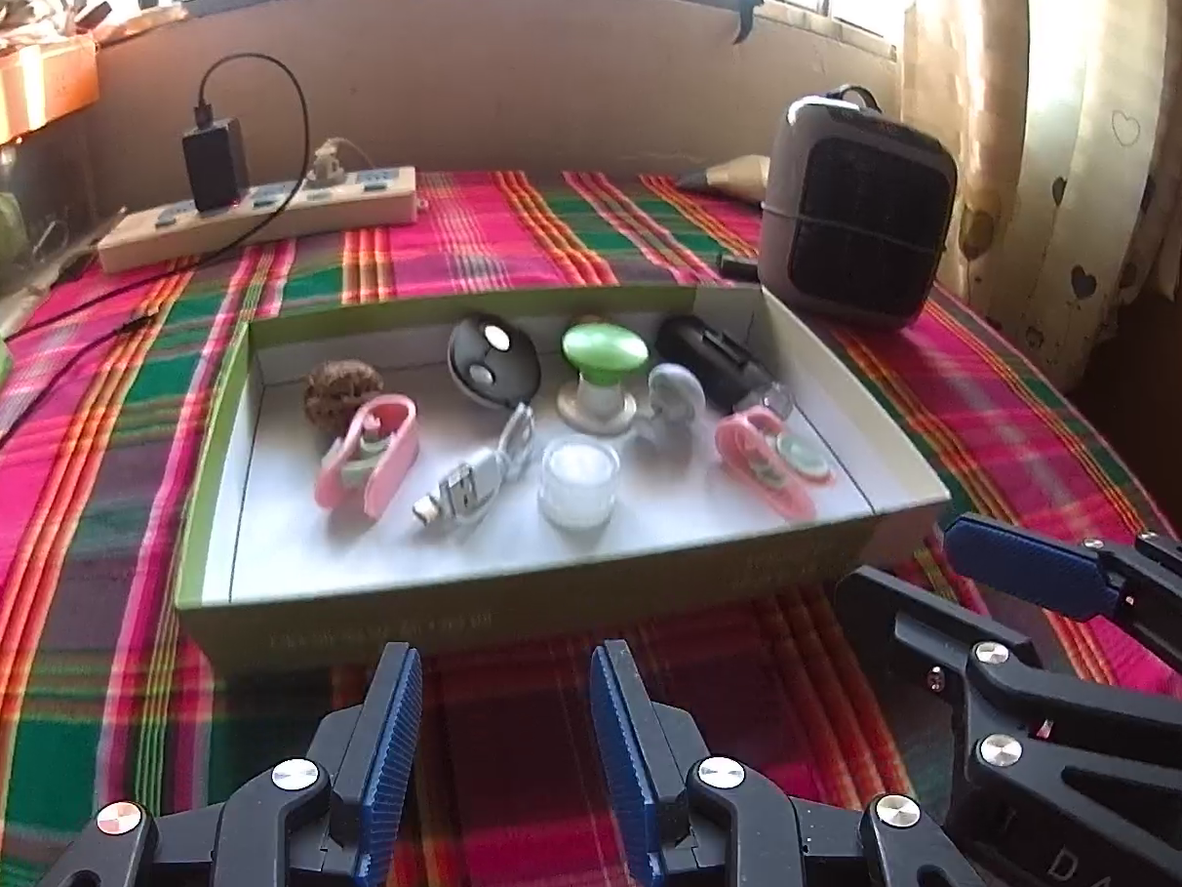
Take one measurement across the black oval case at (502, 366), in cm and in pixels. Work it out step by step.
Physical span: about 4.0 cm
Opposite edges: (449, 339), (540, 385)
Span in the image = sqrt((540 - 449)^2 + (385 - 339)^2) = 102 px
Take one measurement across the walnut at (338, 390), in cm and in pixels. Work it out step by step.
Physical span: about 3.0 cm
Opposite edges: (310, 424), (362, 362)
Span in the image = sqrt((362 - 310)^2 + (424 - 362)^2) = 81 px
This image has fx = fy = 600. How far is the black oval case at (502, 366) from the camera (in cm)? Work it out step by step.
Depth = focal length * physical span / span in the image = 600 * 4.0 / 102 = 23.5 cm
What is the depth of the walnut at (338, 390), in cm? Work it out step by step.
Depth = focal length * physical span / span in the image = 600 * 3.0 / 81 = 22.2 cm
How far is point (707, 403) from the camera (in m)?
0.247
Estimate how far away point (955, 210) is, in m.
0.390
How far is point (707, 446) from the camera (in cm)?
22.9
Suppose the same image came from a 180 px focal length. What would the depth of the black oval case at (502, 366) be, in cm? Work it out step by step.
Depth = focal length * physical span / span in the image = 180 * 4.0 / 102 = 7.1 cm
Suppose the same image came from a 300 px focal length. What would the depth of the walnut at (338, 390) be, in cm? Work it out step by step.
Depth = focal length * physical span / span in the image = 300 * 3.0 / 81 = 11.1 cm
